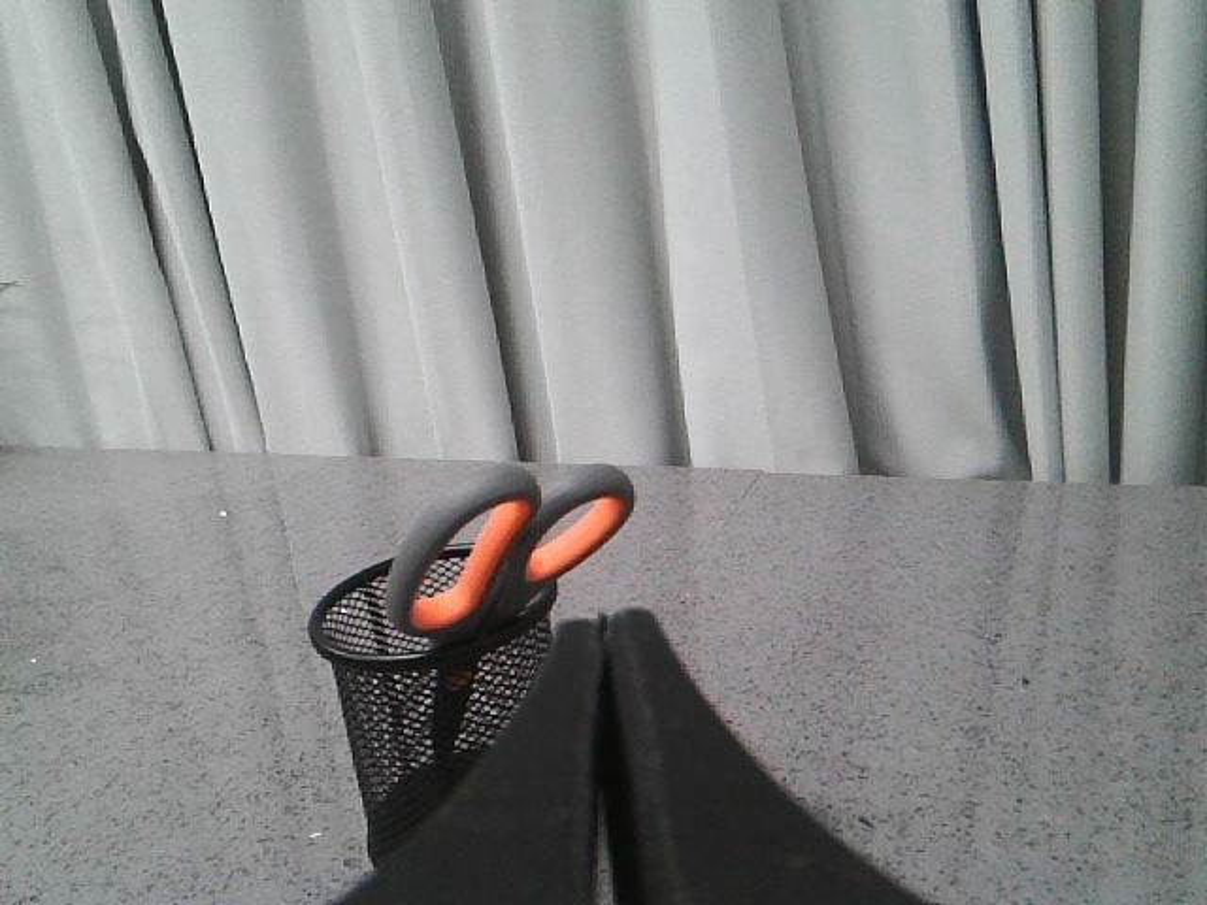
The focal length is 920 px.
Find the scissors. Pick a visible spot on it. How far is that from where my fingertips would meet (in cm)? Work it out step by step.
Where the fingertips would meet: pixel (616, 683), depth ≈ 11.7 cm
Scissors: pixel (513, 564), depth ≈ 28.2 cm
Forward = object depth − fingertip depth = 28.2 − 11.7 = 16.5 cm
Right of the fingertips ≈ -3.0 cm
Down from the fingertips ≈ 0.9 cm
Distance = √(forward² + right² + down²) = √(16.5² + (-3.0)² + 0.9²) = 16.8 cm
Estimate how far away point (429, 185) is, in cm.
73.0
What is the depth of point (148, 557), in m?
0.668
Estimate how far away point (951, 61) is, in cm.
59.2
